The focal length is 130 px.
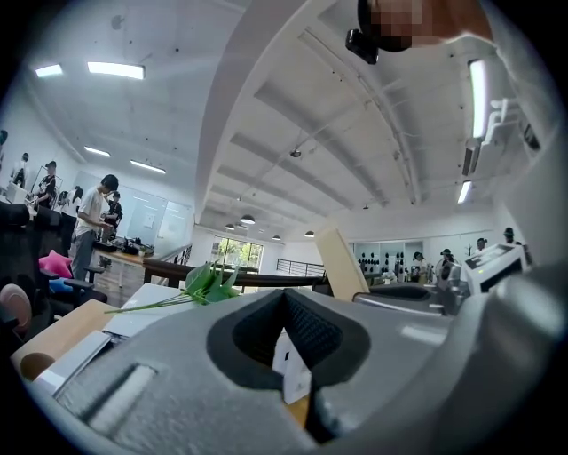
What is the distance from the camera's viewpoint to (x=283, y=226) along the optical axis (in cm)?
670.6

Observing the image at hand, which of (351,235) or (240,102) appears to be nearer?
(240,102)

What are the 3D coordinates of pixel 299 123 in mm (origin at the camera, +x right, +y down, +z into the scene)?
(293, -1787, 2048)

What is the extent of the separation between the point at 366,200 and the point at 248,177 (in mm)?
4180

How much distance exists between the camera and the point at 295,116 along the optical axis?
197.1cm

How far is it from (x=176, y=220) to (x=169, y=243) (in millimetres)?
776

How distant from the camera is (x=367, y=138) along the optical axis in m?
2.102

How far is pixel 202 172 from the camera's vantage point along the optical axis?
5.538 ft

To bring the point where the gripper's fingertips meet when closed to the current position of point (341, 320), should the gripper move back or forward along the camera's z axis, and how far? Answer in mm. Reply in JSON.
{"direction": "back", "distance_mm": 56}

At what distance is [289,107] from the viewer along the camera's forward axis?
1867mm

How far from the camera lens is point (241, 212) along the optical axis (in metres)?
5.901

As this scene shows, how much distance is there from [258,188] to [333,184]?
2.413 m

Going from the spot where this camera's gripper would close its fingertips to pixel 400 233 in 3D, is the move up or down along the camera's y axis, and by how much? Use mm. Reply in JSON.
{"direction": "down", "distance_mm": 308}

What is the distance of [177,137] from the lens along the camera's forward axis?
2.511 m

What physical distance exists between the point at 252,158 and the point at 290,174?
3.799ft

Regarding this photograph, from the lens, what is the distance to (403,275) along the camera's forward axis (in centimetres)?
422.3

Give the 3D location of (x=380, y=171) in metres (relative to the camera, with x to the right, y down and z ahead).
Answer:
(2.500, -1.353, 2.879)

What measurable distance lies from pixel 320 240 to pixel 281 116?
107.28 inches

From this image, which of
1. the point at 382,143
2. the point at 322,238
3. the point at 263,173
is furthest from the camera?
the point at 263,173

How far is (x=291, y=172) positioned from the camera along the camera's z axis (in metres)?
3.530

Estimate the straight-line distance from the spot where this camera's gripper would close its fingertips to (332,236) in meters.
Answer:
0.114

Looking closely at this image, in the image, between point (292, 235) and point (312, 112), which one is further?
point (292, 235)

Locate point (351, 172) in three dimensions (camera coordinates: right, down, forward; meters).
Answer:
(1.694, -1.268, 3.021)

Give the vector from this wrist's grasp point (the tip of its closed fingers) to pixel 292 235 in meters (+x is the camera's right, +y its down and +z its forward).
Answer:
(0.456, 0.555, 6.475)

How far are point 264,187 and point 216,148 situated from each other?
10.484ft

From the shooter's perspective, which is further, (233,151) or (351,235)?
(351,235)

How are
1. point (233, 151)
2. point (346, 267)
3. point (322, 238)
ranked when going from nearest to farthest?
point (346, 267) → point (322, 238) → point (233, 151)
